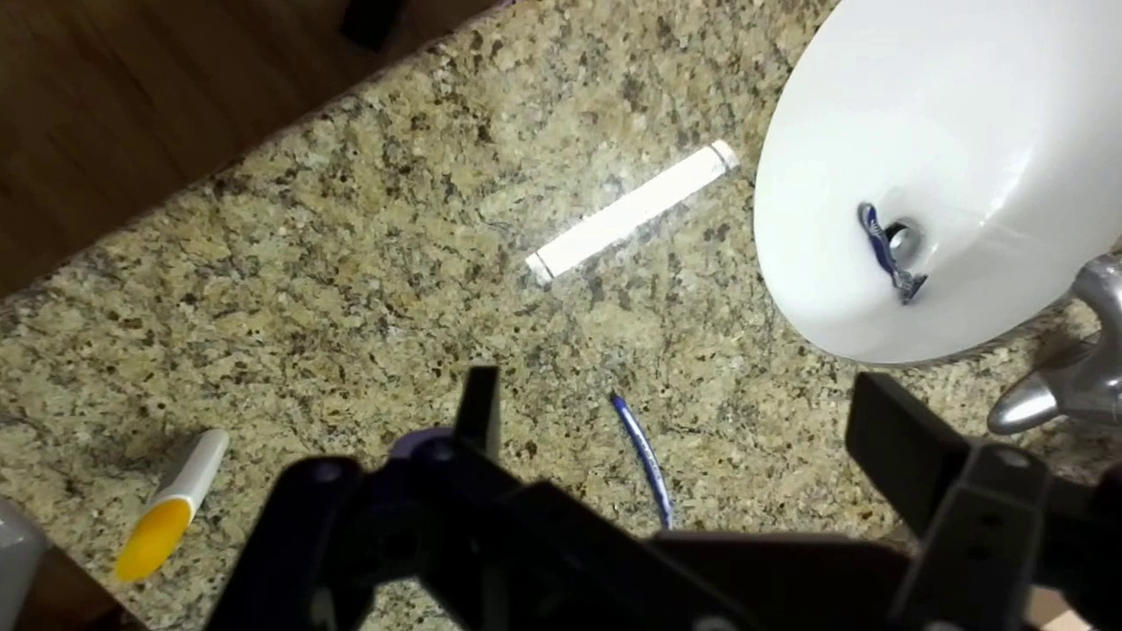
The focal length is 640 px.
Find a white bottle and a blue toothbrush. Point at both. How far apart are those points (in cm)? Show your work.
White bottle: pixel (195, 468), depth ≈ 37.9 cm
Blue toothbrush: pixel (648, 460), depth ≈ 51.5 cm
Offset in the image plane ≈ 28.6 cm
Depth offset = 51.5 - 37.9 = 13.6 cm
Distance = √(offset in the image plane² + depth offset²) = √(28.6² + 13.6²) = 31.7 cm
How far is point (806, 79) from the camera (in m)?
0.46
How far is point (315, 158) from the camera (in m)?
0.40
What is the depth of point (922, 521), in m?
0.13
